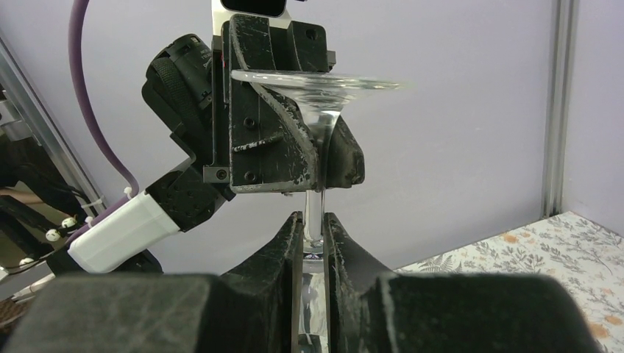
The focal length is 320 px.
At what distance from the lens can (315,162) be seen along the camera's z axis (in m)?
0.119

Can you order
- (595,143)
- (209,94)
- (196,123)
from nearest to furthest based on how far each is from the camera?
(209,94) < (196,123) < (595,143)

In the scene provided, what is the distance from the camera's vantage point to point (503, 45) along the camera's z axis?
0.665 meters

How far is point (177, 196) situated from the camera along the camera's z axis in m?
0.301

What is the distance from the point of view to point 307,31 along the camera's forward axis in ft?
0.626

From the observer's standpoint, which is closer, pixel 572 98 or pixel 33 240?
pixel 572 98

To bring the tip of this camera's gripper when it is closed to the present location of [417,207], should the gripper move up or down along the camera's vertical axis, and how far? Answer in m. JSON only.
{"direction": "down", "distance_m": 0.047}

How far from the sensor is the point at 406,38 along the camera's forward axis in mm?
626

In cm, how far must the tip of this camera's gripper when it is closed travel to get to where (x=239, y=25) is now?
11.4

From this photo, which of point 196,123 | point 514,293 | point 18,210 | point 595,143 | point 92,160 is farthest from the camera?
point 18,210

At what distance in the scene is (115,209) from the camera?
13.79 inches

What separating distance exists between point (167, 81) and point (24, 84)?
1.587ft

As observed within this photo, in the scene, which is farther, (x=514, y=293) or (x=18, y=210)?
(x=18, y=210)

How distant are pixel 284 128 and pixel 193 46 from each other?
159 mm

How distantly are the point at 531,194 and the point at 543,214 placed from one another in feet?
0.271

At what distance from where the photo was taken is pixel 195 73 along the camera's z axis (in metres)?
0.242

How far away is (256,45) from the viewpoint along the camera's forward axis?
6.82 inches

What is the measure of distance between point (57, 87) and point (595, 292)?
1054mm

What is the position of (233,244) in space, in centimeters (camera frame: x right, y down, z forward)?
(-18.7, 14.8, 73.0)

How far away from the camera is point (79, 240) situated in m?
0.365

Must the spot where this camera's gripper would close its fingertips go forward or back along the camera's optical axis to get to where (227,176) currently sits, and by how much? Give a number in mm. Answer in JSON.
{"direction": "forward", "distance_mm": 37}

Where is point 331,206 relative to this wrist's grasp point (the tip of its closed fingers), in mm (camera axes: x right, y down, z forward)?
(39, 42, 583)

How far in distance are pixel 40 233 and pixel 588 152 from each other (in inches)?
62.68

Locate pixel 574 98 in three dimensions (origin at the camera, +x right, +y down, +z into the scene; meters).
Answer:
(0.574, -0.180, 0.696)

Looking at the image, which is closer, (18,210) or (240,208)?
(240,208)

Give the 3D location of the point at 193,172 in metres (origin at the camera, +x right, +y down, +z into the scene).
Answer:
(-0.110, -0.007, 0.288)
